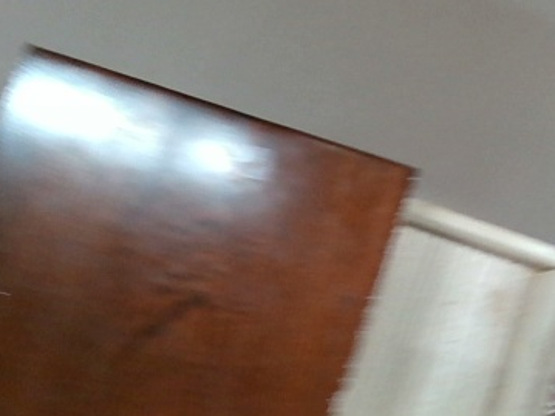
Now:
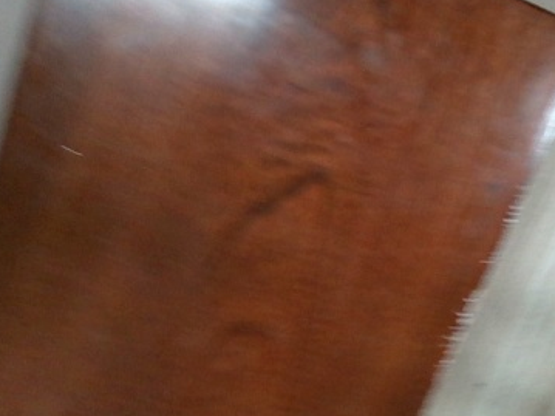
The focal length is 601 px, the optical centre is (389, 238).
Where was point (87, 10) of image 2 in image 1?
[18, 182]
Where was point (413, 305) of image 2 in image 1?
[286, 409]
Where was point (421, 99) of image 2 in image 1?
[280, 232]
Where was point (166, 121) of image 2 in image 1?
[76, 263]
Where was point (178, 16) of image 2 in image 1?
[88, 181]
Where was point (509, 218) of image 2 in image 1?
[362, 325]
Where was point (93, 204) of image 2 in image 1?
[13, 336]
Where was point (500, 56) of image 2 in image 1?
[341, 193]
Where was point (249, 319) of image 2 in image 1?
out of view
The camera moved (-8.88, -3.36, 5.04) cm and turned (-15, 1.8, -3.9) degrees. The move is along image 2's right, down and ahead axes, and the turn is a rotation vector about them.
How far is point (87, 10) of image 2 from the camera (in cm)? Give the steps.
In image 1: (18, 182)
Lens distortion: small
Without the rotation = (18, 182) rotated by (15, -1.8, 3.9) degrees = (-25, -17)
Shift in x = -25 - 87 = -112 px
Pixels from centre = -25 - 389 = -414 px
Depth = (focal length * move right - pixels from centre * move ahead) / shift = (601 * (-8.88) - (-414) * 5.04) / (-112) = (-5336.88 - (-2086.56)) / (-112) = -3250.32 / (-112) = 29.0 cm
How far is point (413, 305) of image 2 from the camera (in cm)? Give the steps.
In image 1: (286, 409)
Lens distortion: small
Without the rotation = (286, 409) rotated by (15, -1.8, 3.9) degrees = (265, 240)
Shift in x = 265 - 413 = -148 px
Pixels from centre = 265 - 389 = -124 px
Depth = (focal length * move right - pixels from centre * move ahead) / shift = (601 * (-8.88) - (-124) * 5.04) / (-148) = (-5336.88 - (-624.96)) / (-148) = -4711.92 / (-148) = 31.8 cm
